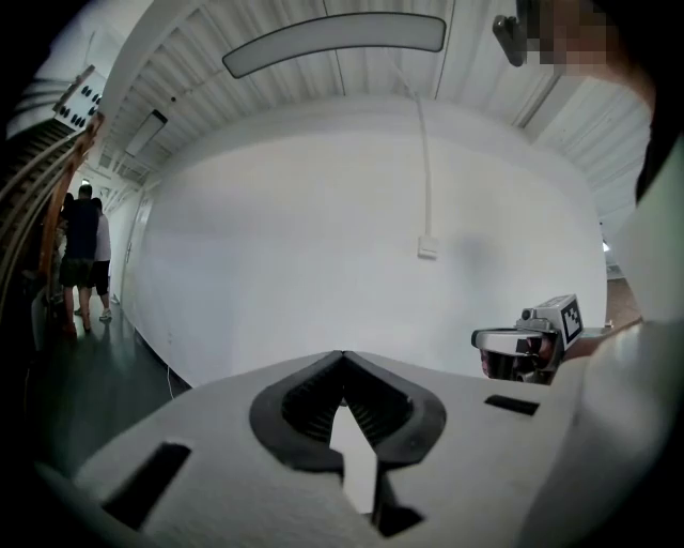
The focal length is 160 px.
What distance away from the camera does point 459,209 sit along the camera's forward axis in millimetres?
691

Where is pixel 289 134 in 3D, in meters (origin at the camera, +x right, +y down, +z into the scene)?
(-0.385, -1.018, 0.937)

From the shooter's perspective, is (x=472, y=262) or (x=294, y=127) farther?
(x=294, y=127)

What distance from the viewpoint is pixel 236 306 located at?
829 mm

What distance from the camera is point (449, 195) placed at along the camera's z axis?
70.6 cm

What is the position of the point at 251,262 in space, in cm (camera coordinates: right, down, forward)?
(-50.9, -5.6, 84.3)

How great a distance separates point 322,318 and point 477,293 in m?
0.754

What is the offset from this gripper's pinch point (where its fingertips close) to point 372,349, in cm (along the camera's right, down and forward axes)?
(13.2, 29.4, 57.1)

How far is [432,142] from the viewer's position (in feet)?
2.463

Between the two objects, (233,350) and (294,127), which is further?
(294,127)

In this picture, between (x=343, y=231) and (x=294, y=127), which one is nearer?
(x=343, y=231)

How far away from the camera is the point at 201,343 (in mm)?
856

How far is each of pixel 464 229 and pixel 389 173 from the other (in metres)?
0.485

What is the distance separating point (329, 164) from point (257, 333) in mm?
1042

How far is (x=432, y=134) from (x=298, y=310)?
4.362 ft

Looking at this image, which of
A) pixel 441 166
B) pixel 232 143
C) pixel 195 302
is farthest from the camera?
pixel 232 143

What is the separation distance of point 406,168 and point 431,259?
0.519 metres

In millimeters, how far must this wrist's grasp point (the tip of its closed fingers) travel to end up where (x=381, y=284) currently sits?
627

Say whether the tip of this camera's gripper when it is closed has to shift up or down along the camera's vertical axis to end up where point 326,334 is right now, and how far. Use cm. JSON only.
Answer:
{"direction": "down", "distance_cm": 23.7}

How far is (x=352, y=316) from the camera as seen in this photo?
717mm

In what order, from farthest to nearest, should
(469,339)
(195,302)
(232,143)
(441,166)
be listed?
1. (232,143)
2. (195,302)
3. (441,166)
4. (469,339)

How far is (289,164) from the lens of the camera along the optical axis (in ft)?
2.924

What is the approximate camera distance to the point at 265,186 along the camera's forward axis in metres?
0.899

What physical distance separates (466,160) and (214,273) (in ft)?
5.686

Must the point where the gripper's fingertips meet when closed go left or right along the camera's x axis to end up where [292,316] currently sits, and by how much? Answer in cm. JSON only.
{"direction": "left", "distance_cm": 25.2}

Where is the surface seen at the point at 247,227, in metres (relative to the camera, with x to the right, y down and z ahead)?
(-0.573, -0.276, 0.881)

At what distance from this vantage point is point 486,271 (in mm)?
635
